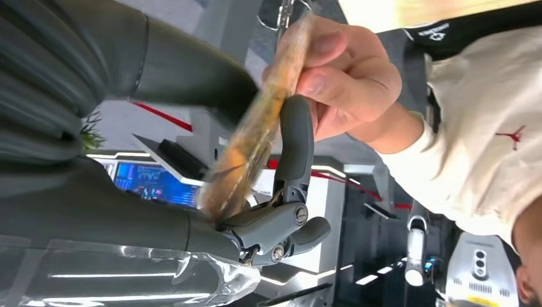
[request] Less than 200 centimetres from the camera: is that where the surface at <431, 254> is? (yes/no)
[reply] Yes.
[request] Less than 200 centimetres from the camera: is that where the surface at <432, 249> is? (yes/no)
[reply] Yes.
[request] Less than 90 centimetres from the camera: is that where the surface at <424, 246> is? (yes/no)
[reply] No.
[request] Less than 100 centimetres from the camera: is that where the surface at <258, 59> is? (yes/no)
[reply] No.
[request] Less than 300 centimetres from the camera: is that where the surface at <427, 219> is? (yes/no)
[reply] Yes.
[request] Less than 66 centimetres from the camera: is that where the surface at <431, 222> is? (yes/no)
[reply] No.
